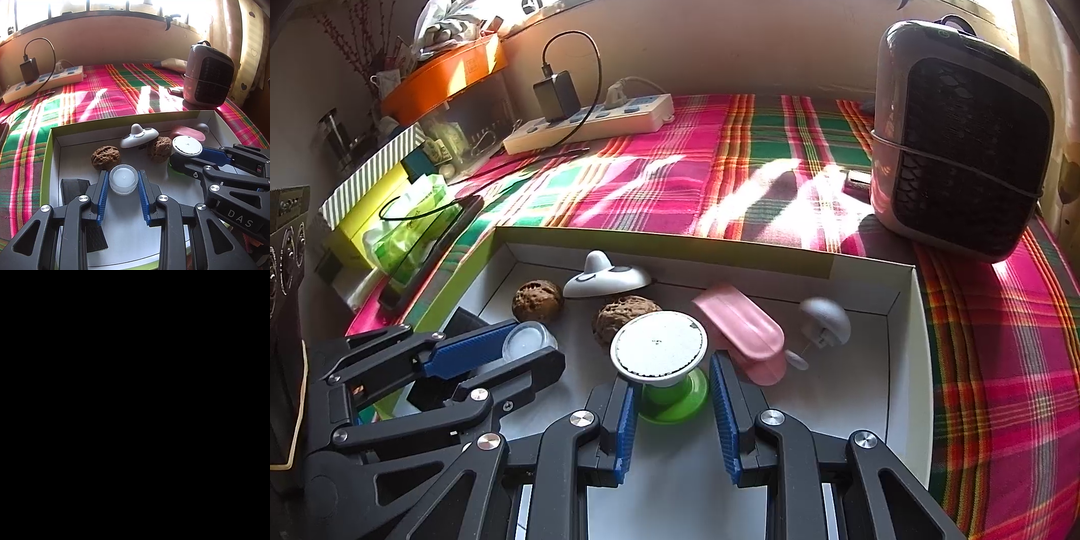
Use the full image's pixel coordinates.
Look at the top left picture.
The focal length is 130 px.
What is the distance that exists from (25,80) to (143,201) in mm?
386

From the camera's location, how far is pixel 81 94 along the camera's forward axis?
23.6cm

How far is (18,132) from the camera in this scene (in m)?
0.152

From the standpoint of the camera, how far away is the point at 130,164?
0.461ft

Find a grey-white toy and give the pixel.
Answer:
[139,136]

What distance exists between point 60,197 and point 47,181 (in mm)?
27

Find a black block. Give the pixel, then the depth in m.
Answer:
[73, 186], 0.095 m

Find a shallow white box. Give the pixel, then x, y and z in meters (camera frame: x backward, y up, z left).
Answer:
(56, 145), at (-0.128, -0.011, 0.091)

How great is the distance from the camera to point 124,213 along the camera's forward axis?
104 mm

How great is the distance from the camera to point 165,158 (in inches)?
5.22

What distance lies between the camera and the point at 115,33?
1.149 feet

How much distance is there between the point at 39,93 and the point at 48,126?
0.160 metres

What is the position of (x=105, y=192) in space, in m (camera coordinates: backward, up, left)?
(-0.095, -0.047, 0.023)

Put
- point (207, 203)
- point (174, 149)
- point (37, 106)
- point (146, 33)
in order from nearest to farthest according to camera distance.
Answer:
point (207, 203), point (174, 149), point (37, 106), point (146, 33)

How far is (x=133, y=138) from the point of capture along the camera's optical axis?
5.16 inches

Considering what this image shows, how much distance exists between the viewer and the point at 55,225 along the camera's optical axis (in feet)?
0.176

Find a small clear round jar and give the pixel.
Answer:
[123,181]

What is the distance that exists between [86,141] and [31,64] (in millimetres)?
283

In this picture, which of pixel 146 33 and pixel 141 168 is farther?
pixel 146 33

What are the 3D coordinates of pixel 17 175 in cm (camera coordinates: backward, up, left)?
(-10.7, -5.1, 15.0)

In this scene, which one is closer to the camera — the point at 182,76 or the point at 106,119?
the point at 106,119
